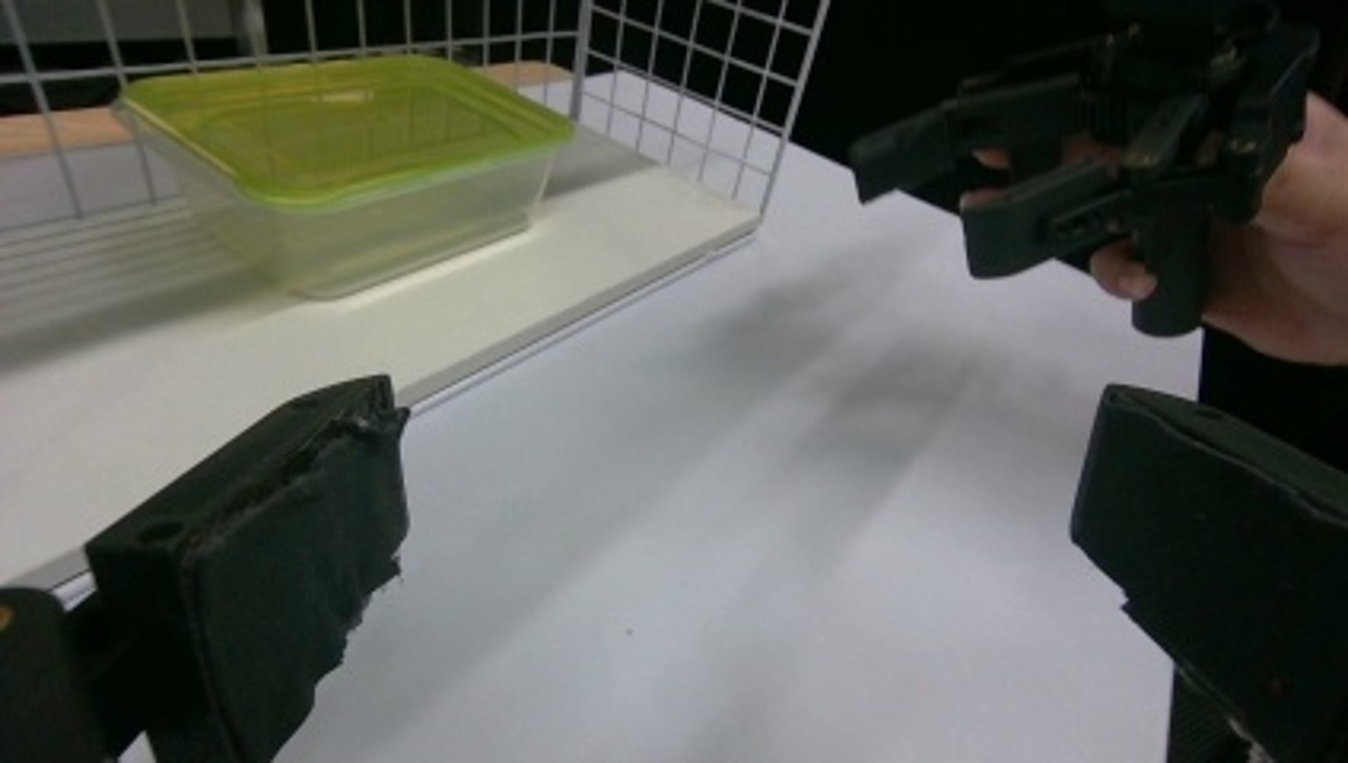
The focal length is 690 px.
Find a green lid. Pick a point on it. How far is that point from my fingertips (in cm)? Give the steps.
Where the fingertips would meet: at (732, 427), depth ~ 11.4 cm
Green lid: at (341, 122), depth ~ 32.0 cm
Forward = object depth - fingertip depth = 32.0 - 11.4 = 20.6 cm
Right of the fingertips ~ -16.5 cm
Down from the fingertips ~ -12.9 cm
Distance = sqrt(forward**2 + right**2 + down**2) = sqrt(20.6**2 + (-16.5)**2 + (-12.9)**2) = 29.4 cm
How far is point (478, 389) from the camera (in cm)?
26.5
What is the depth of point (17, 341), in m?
0.215
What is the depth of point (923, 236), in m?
0.478
